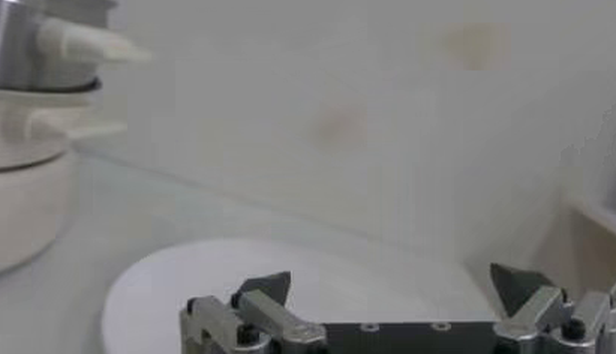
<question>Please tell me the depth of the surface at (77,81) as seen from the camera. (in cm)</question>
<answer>40.8 centimetres</answer>
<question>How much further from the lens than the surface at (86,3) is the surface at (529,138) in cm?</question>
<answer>35.0 centimetres</answer>
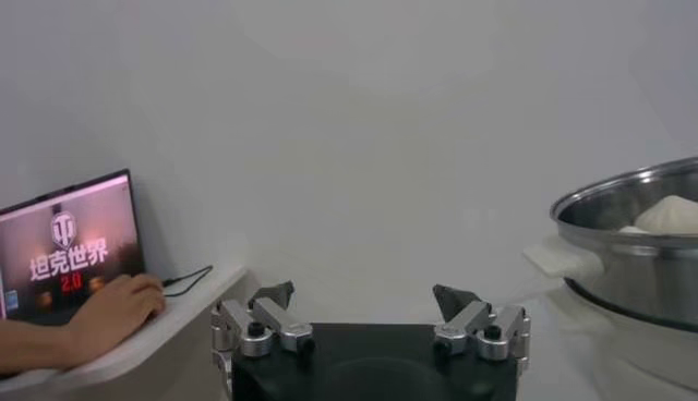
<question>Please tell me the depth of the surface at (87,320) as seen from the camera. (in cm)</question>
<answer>42.7 centimetres</answer>
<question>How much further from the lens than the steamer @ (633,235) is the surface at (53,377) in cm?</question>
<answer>12.1 centimetres</answer>
